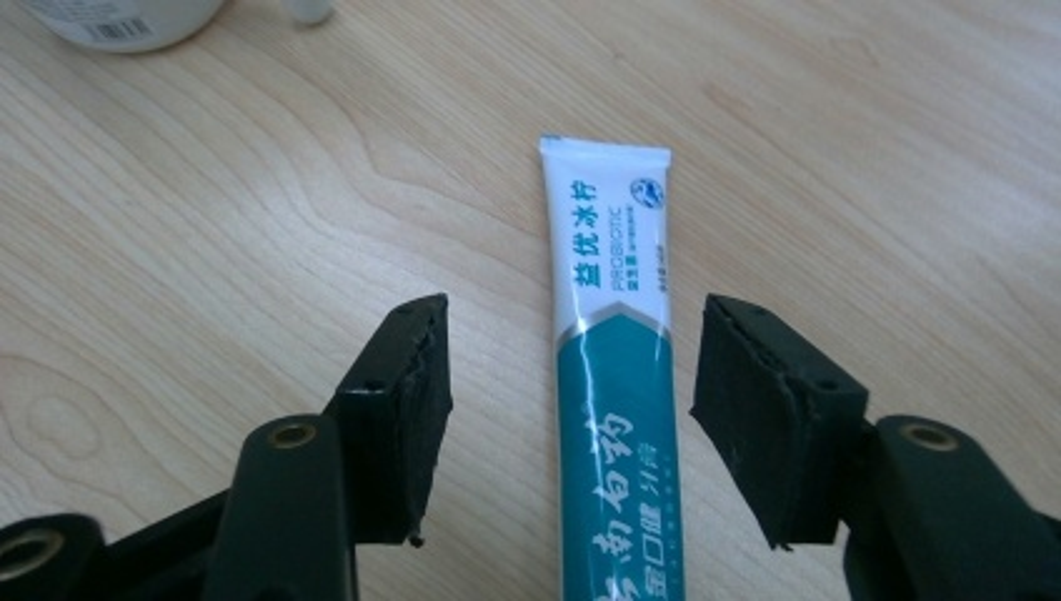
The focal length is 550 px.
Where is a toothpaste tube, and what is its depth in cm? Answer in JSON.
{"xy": [614, 376], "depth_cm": 15.0}
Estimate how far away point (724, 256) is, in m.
0.187
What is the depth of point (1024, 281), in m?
0.192
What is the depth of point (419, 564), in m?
0.152
